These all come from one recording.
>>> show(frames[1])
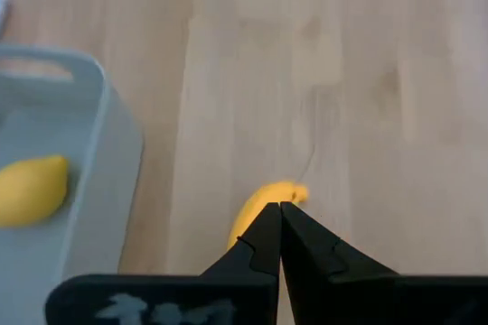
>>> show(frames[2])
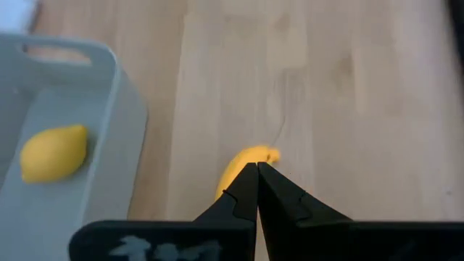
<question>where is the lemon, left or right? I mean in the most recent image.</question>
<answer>left</answer>
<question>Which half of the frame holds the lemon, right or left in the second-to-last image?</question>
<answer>left</answer>
